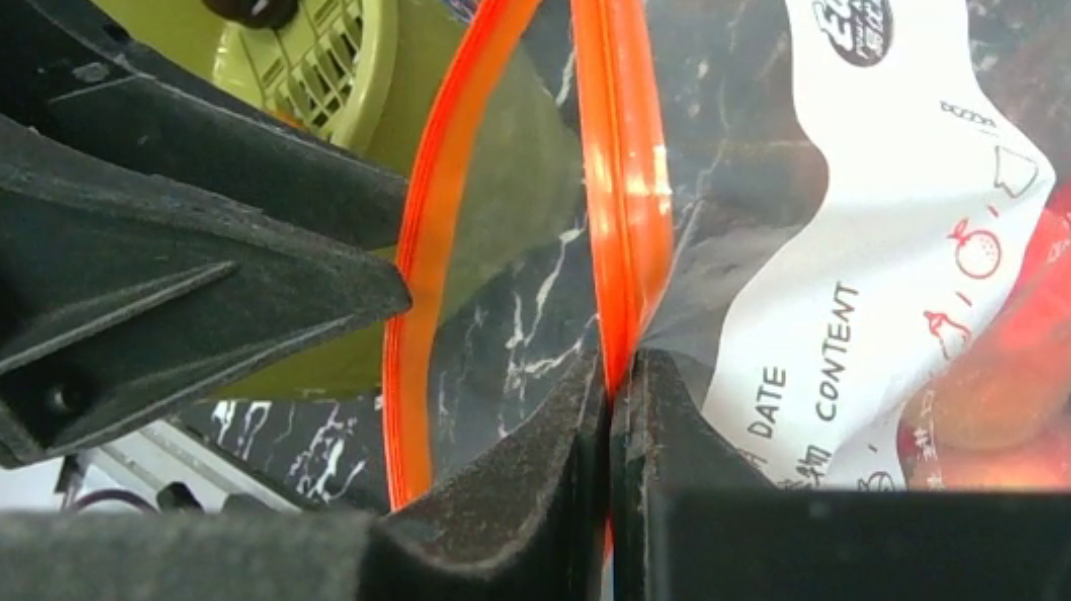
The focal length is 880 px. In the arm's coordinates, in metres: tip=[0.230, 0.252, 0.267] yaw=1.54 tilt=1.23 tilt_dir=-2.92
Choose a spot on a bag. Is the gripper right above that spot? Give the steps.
Bag: pixel (918, 187)
Spot straight below the gripper: (980, 445)
Error right in the picture ≈ 0.042 m (measured parallel to the ground, though from here the point appears left of the landing spot)
Error up in the picture ≈ 0.037 m
Picture right, in the arm's axes = (cos(yaw), sin(yaw)) = (cos(1.54), sin(1.54)) = (0.031, 1.000)
Picture up, in the arm's axes = (-sin(yaw), cos(yaw)) = (-1.000, 0.031)
Move = error right × picture right + error up × picture up = 0.042 × (0.031, 1.000) + 0.037 × (-1.000, 0.031) = (-0.036, 0.043) m
Target = tip + move = (0.230, 0.252) + (-0.036, 0.043) = (0.194, 0.295) m
Distance to move = √((-0.036)² + 0.043²) = 0.056 m
Lined up (within 0.02 m)? 0.056 ≥ 0.02, so no
